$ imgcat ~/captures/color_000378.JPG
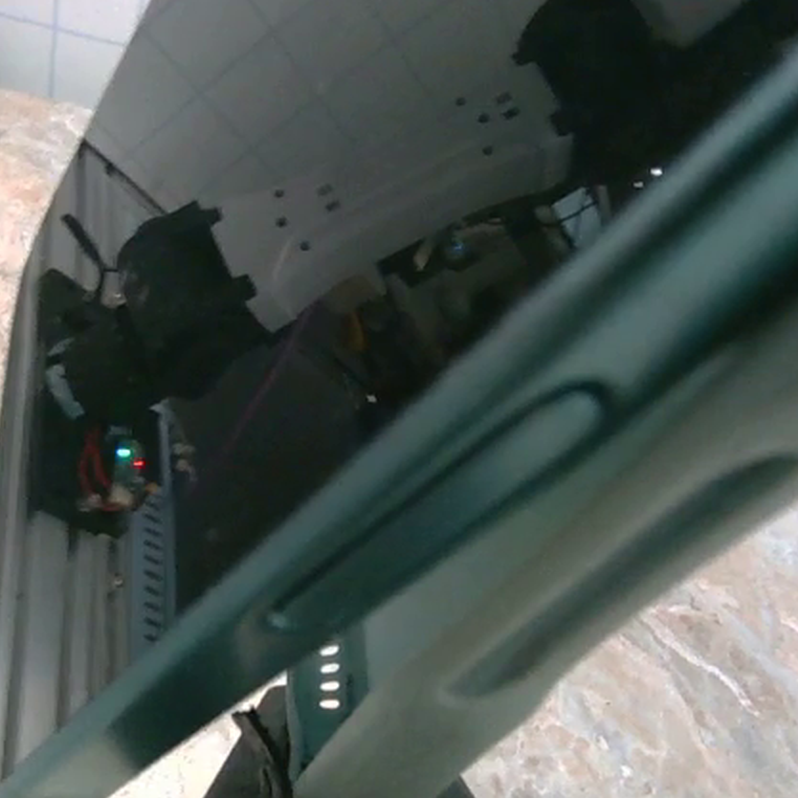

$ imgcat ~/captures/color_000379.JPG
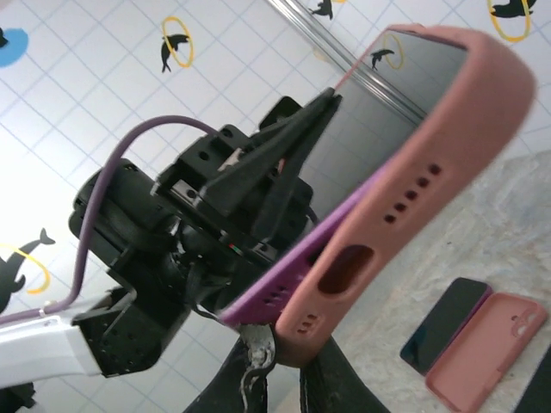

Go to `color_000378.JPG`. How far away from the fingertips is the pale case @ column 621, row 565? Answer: 52 mm
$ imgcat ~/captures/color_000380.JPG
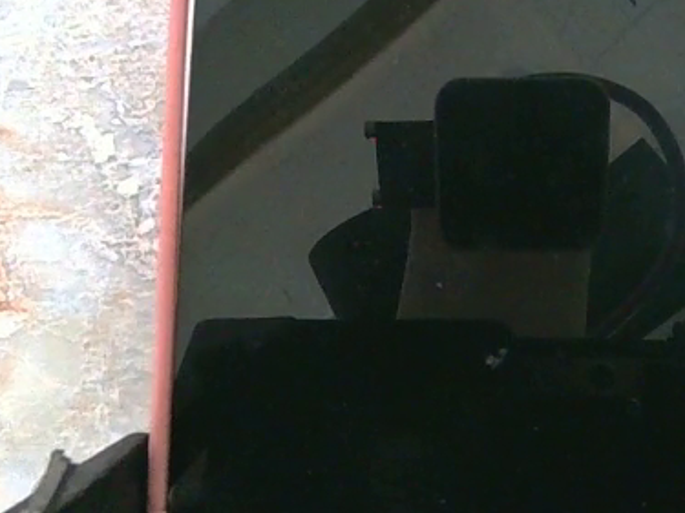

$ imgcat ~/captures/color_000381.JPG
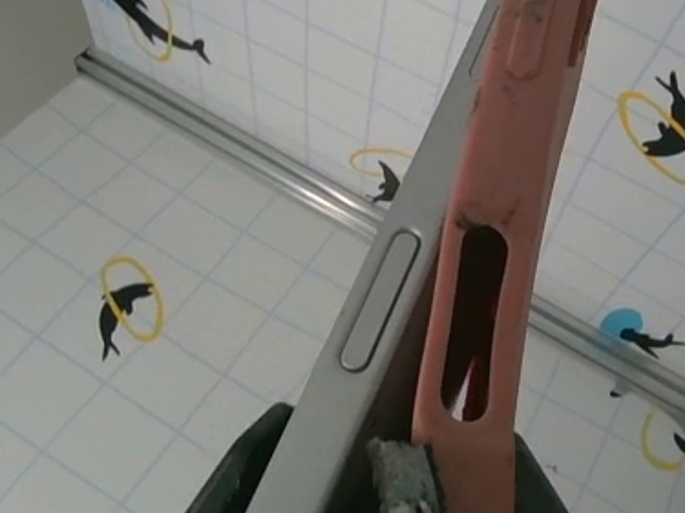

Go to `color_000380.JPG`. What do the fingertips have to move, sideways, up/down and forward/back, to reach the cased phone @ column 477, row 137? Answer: right 1 mm, up 43 mm, forward 12 mm
